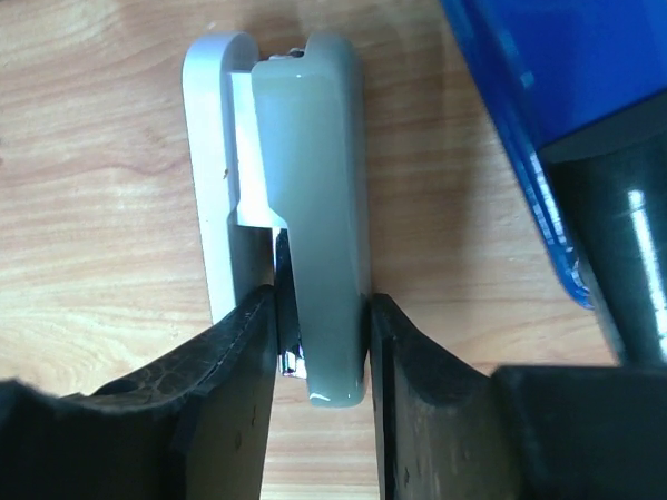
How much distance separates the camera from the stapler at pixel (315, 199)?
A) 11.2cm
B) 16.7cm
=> A
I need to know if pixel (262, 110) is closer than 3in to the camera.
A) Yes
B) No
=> B
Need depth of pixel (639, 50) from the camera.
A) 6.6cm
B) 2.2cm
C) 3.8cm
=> A
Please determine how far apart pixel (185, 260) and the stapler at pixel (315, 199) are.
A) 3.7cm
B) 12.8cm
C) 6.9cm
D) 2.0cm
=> C
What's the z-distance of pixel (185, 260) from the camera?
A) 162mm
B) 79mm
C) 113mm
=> A
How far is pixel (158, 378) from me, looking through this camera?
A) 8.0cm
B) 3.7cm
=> A
